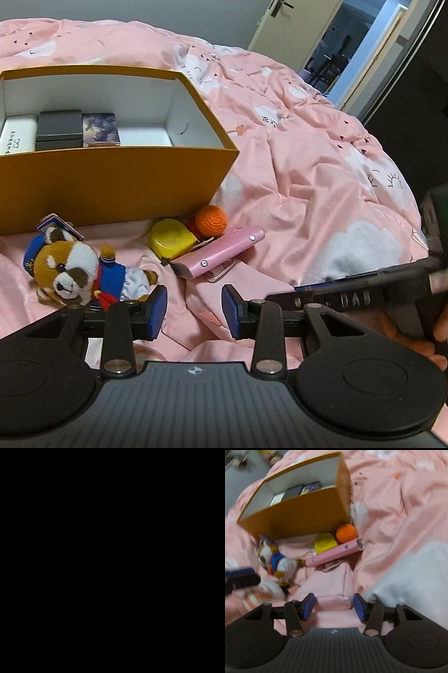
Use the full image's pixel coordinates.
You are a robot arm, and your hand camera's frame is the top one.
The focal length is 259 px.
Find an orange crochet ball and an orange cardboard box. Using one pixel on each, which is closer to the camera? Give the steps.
Orange crochet ball: pixel (211, 220), depth ≈ 33.2 cm
Orange cardboard box: pixel (96, 185), depth ≈ 24.5 cm
Comparison: 24.5 < 33.2
Closer to the camera: orange cardboard box
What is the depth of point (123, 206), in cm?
28.9
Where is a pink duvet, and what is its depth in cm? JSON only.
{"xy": [313, 178], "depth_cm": 36.2}
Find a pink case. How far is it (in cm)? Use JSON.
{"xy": [221, 253], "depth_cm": 28.6}
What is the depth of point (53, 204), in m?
0.24
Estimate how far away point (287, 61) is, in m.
1.94
